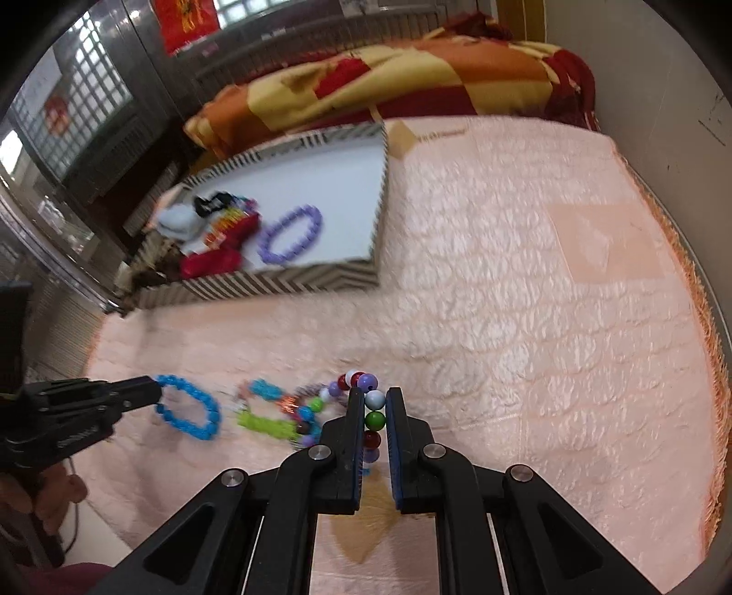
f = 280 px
Guess how far the point at [355, 118] is from the lens. Measure in centimeters.
33 cm.
Guess how far the point at [565, 121] is from the lens. Measure in centimeters.
25 cm.
Guess how far the orange-red blanket at [411, 82] is from the lens. Measure in centimeters.
26 cm.
Guess how far the point at [193, 190] is from the lens. Measure in centimeters.
36 cm.
